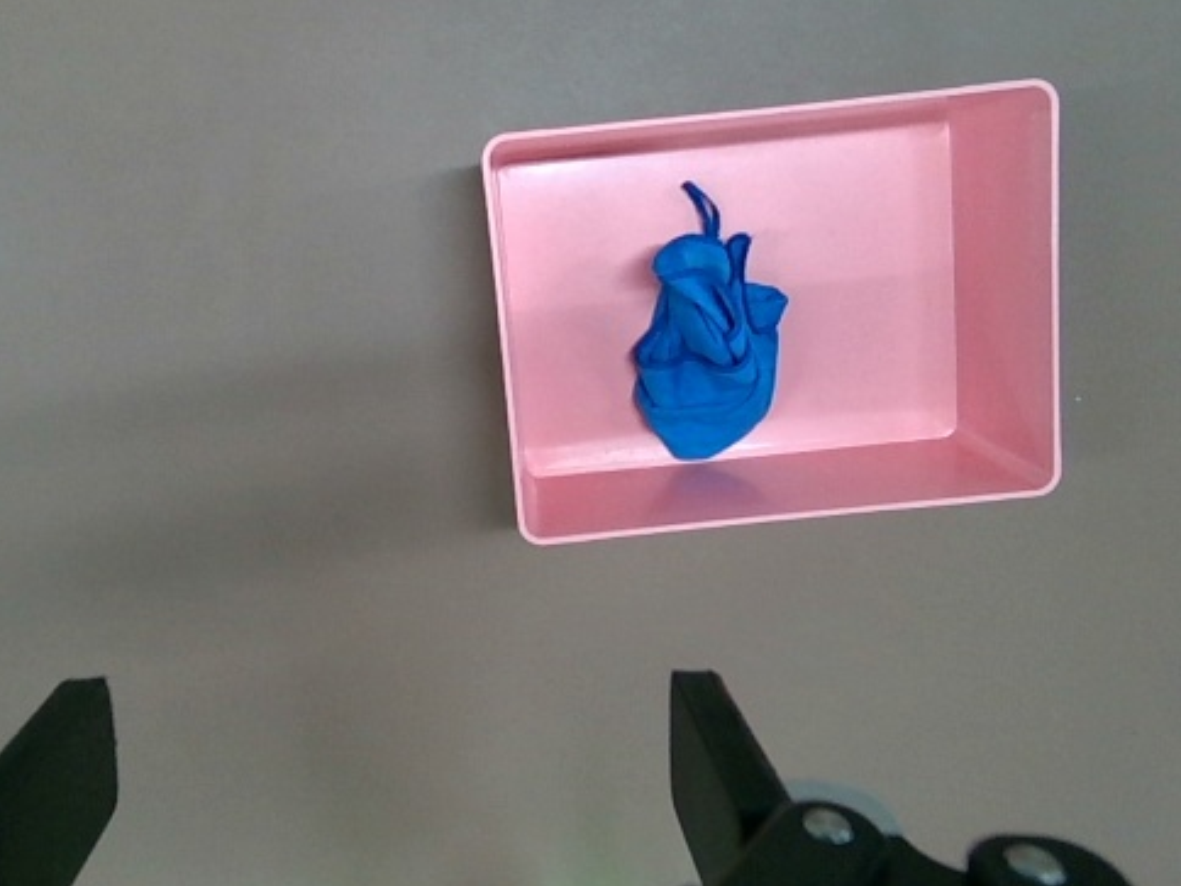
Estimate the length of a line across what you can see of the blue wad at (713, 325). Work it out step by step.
Actual size ≈ 15.0 cm
Edge pixels: (683, 459), (734, 236)
Apparent size = √((734 - 683)² + (459 - 236)²) = 229 px
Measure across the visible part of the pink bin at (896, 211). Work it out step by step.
Actual size ≈ 32.6 cm
Edge pixels: (502, 340), (1056, 285)
Apparent size = √((1056 - 502)² + (340 - 285)²) = 557 px
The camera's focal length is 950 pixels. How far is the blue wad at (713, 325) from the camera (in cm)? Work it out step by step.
Depth = focal length · actual size / apparent size = 950 · 15.0 / 229 = 62.2 cm
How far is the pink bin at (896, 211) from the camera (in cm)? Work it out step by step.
Depth = focal length · actual size / apparent size = 950 · 32.6 / 557 = 55.6 cm
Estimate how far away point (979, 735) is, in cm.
66.8
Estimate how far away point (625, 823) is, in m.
0.685
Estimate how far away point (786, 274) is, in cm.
61.9
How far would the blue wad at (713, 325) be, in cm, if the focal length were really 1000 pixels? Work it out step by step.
Depth = focal length · actual size / apparent size = 1000 · 15.0 / 229 = 65.5 cm
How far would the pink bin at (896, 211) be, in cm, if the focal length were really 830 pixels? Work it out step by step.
Depth = focal length · actual size / apparent size = 830 · 32.6 / 557 = 48.6 cm
